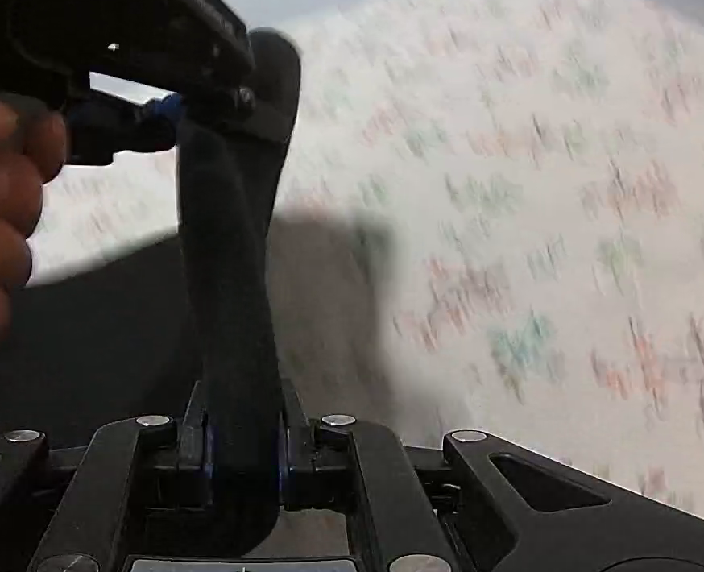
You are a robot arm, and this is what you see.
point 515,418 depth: 0.191 m
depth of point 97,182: 0.483 m
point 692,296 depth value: 0.197 m
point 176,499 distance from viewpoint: 0.092 m
